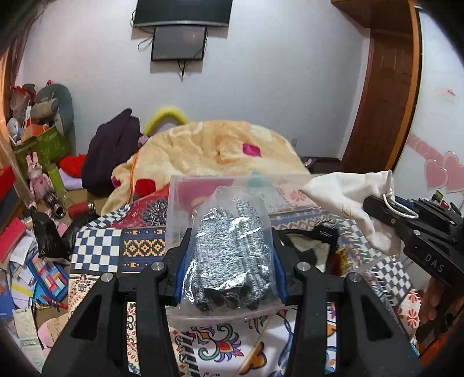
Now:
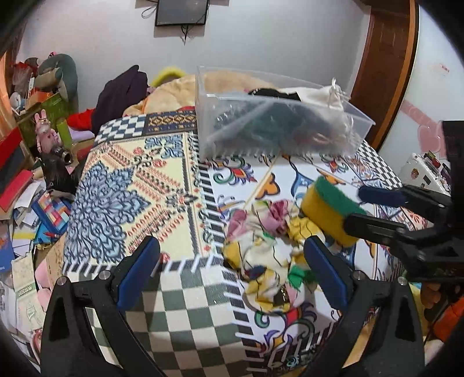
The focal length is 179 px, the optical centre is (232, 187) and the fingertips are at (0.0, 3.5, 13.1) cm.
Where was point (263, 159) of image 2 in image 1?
[254, 322]
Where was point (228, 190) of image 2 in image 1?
[214, 367]
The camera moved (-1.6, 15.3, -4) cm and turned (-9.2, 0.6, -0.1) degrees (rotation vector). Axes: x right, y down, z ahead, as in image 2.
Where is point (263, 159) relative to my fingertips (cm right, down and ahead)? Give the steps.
Match in image 1: (254, 322)
Lens distortion: too large to triangulate
Depth ≈ 21.1 cm
Right of the camera = (x - centre x) · depth / focal length = (263 - 232) · 21.1 / 179 = 3.7 cm
Down from the camera = (y - centre y) · depth / focal length = (159 - 187) · 21.1 / 179 = -3.3 cm
Offset = (right, down, depth) - fingertips = (3.7, -3.3, 21.1) - (0.0, 3.5, 13.1) = (3.7, -6.8, 8.0) cm
Would the fingertips close on that exact spot? no
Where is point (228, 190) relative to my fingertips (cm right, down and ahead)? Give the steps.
Match in image 1: (214, 367)
Lens distortion: too large to triangulate
Depth ≈ 17.1 cm
Right of the camera = (x - centre x) · depth / focal length = (228 - 232) · 17.1 / 179 = -0.4 cm
Down from the camera = (y - centre y) · depth / focal length = (190 - 187) · 17.1 / 179 = 0.3 cm
Offset = (right, down, depth) - fingertips = (-0.4, 0.3, 17.1) - (0.0, 3.5, 13.1) = (-0.4, -3.2, 4.0) cm
Would the fingertips close on that exact spot? no
